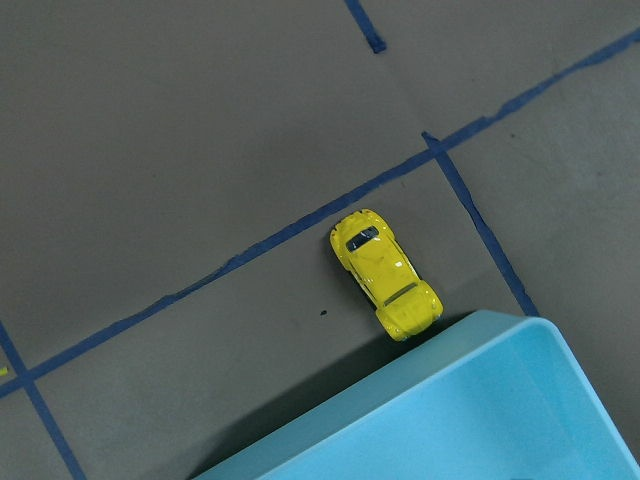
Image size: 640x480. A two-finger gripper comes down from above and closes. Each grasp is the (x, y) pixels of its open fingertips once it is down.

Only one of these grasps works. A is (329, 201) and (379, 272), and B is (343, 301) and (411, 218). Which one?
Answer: B

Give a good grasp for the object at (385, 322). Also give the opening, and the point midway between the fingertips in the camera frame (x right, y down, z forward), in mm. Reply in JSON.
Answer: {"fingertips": [[350, 293], [416, 250]], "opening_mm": 63, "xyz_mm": [49, 27, 366]}

